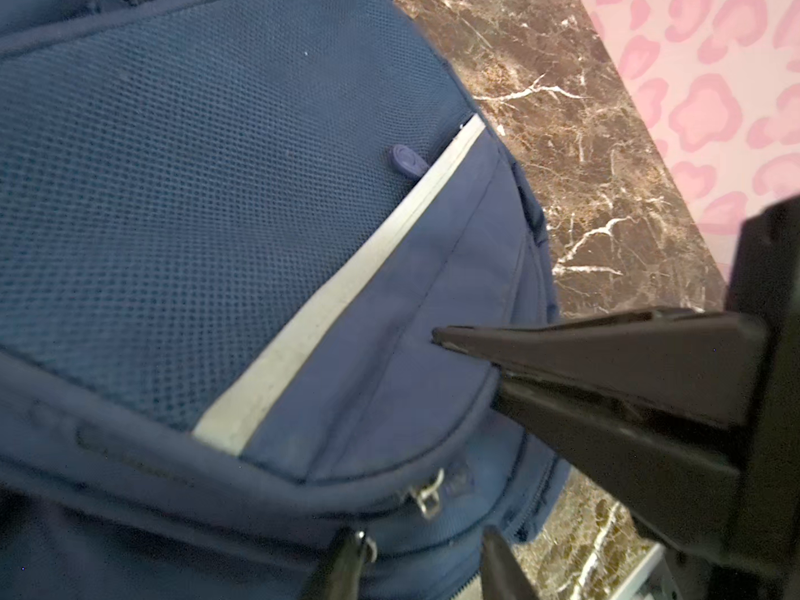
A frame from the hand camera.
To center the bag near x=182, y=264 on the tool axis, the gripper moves 6.0 centimetres left and 5.8 centimetres up.
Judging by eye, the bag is 9.9 centimetres from the camera.
